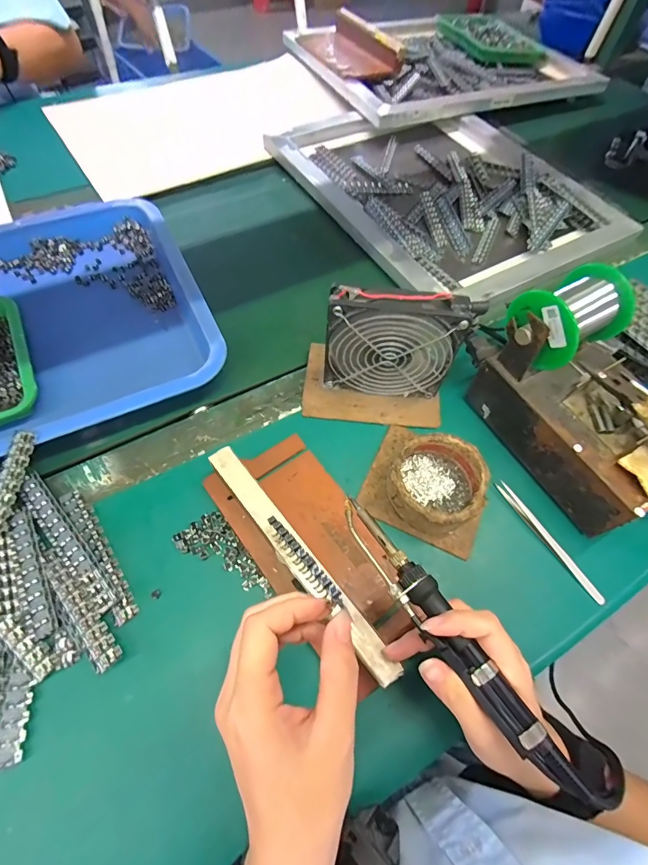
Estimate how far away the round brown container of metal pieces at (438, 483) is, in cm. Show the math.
Opposite edges: (387, 483), (489, 483)
Physical size across the line of sight ≈ 9.2 cm
Apparent size = 489 − 387 = 102 px
Focal length ≈ 410 px
Distance from the camera = focal length × physical size / apparent size = 410 × 9.2 / 102 = 37.0 cm
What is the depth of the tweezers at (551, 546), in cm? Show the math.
Opposite edges: (498, 483), (604, 604)
Physical size across the line of sight ≈ 14.6 cm
Apparent size = √((604 − 498)² + (604 − 483)²) = 161 px
Distance from the camera = focal length × physical size / apparent size = 410 × 14.6 / 161 = 37.2 cm
